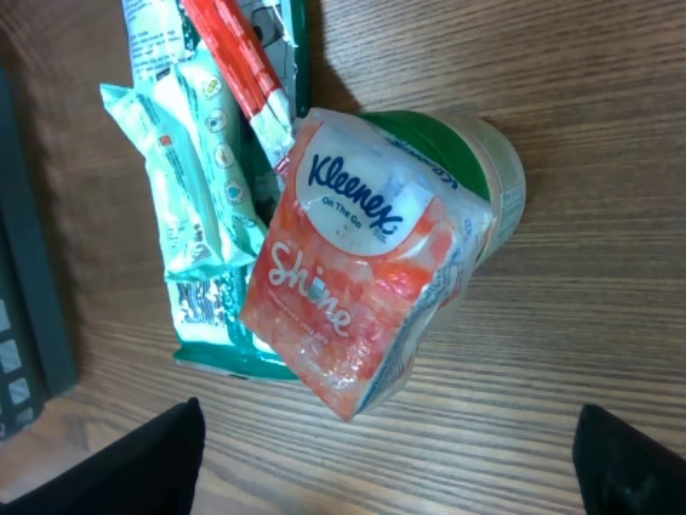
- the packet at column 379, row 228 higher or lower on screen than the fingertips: higher
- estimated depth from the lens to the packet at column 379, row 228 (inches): 4
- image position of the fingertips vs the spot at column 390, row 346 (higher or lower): lower
